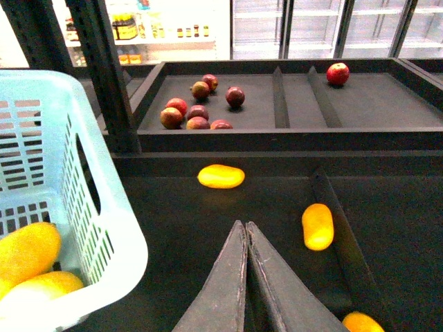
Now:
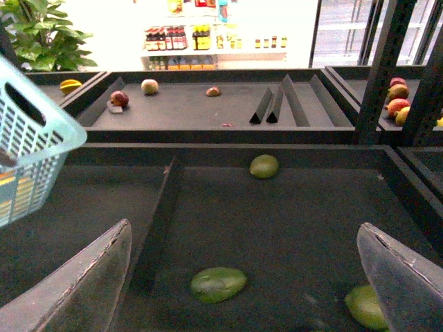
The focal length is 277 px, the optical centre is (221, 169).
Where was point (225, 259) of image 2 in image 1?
hidden
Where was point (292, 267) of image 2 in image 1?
hidden
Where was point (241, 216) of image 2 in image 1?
hidden
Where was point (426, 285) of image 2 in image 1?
on the gripper
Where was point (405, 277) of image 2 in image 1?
on the gripper
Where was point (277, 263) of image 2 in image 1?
hidden
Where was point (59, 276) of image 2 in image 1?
on the gripper
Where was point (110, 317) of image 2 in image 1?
on the gripper
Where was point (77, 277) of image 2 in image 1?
on the gripper
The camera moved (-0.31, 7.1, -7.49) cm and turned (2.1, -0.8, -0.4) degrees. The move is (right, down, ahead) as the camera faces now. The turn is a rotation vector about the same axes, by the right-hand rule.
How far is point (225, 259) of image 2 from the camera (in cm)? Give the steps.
In image 1: hidden, so can't triangulate
Depth ~ 57.2 cm
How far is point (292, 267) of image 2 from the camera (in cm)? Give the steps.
In image 1: hidden, so can't triangulate
Depth ~ 54.7 cm
